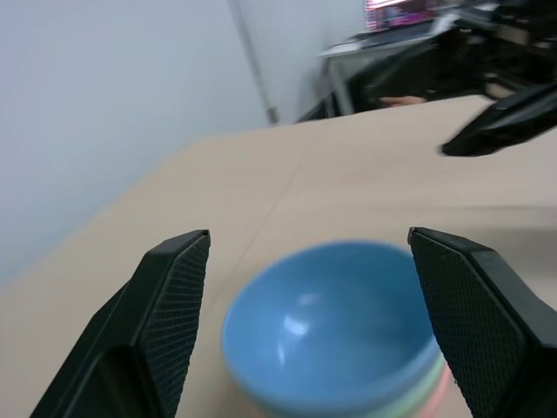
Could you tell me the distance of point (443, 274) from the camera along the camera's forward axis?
0.271ft

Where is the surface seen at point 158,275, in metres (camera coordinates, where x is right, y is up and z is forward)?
(-0.024, -0.013, 0.070)

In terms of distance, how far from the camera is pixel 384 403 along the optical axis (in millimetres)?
166

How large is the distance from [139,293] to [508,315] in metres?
0.068

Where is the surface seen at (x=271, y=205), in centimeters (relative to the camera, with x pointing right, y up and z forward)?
(-1.1, 0.6, 49.7)

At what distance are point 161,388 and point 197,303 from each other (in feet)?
0.085

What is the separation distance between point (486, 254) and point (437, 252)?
14 millimetres

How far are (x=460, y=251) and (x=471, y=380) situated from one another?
0.027m

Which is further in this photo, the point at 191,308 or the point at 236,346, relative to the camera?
the point at 236,346

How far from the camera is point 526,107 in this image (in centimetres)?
16.2

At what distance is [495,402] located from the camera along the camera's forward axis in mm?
63

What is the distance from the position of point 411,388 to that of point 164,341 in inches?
5.93

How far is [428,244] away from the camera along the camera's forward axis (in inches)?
3.59

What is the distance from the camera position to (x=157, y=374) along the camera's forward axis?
63 millimetres

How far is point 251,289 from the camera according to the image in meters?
0.258

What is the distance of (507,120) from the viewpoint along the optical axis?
16.4 centimetres

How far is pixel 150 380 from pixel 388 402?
0.146 metres

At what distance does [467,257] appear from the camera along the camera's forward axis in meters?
0.074

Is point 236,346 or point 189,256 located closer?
point 189,256

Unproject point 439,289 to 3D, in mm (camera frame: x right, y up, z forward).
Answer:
(40, -20, 84)
